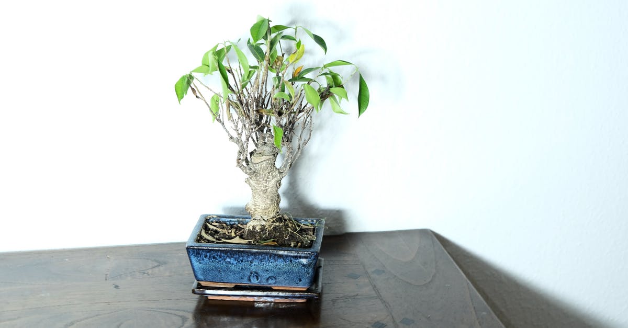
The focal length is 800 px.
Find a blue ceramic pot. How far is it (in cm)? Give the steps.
Position in the image: (253, 258)
Opposite edges: (188, 255), (316, 262)
Size in the image = √((316 - 188)² + (262 - 255)²) = 128 px
Actual size ≈ 14.7 cm
Depth = focal length · actual size / size in the image = 800 · 14.7 / 128 = 91.9 cm
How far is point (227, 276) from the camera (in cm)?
93.3
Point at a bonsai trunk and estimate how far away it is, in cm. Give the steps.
Position in the image: (264, 184)
Opposite edges: (258, 228), (267, 139)
Size in the image = √((267 - 258)² + (228 - 139)²) = 89 px
Actual size ≈ 10.7 cm
Depth = focal length · actual size / size in the image = 800 · 10.7 / 89 = 96.2 cm
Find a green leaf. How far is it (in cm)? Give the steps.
Position in the image: (362, 97)
Opposite edges: (358, 117), (361, 74)
Size in the image = √((361 - 358)² + (117 - 74)²) = 43 px
Actual size ≈ 5.0 cm
Depth = focal length · actual size / size in the image = 800 · 5.0 / 43 = 93.0 cm
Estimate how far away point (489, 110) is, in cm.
110.7
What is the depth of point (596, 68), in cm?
112.2
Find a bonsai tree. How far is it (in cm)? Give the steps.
Position in the image: (269, 109)
Opposite edges: (261, 239), (269, 20)
Size in the image = √((269 - 261)² + (239 - 20)²) = 219 px
Actual size ≈ 25.6 cm
Depth = focal length · actual size / size in the image = 800 · 25.6 / 219 = 93.5 cm
